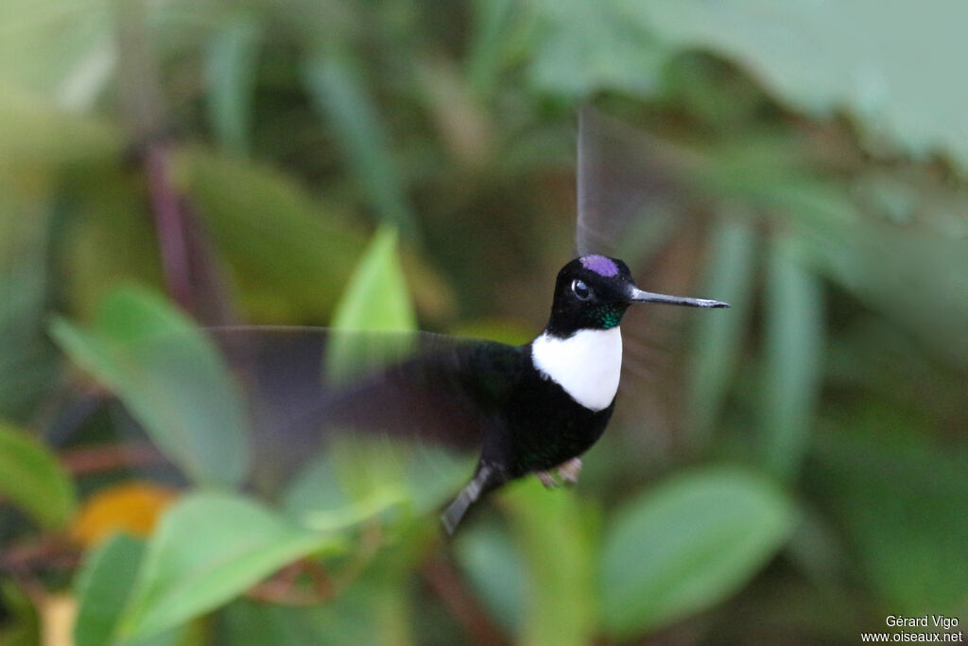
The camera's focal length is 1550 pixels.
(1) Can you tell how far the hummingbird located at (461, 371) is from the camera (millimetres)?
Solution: ~462 mm
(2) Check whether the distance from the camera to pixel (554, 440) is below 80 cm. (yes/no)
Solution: yes
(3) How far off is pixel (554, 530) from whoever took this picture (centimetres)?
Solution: ~66.8 cm
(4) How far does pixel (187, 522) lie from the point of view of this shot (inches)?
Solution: ~22.6 in
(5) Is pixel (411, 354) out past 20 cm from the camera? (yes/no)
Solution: yes
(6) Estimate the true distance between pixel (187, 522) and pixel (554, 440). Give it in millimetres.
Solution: ~178 mm
